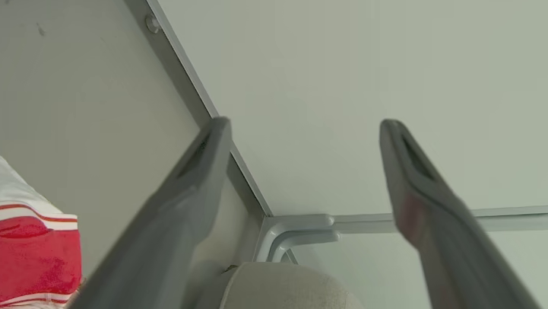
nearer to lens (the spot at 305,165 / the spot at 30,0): spot at 30,0
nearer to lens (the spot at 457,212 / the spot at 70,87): spot at 457,212
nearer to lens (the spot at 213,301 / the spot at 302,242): spot at 213,301
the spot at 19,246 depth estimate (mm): 313
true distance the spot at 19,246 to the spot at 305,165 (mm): 594
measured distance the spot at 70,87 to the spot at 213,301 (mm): 443
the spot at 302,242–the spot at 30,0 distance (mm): 814
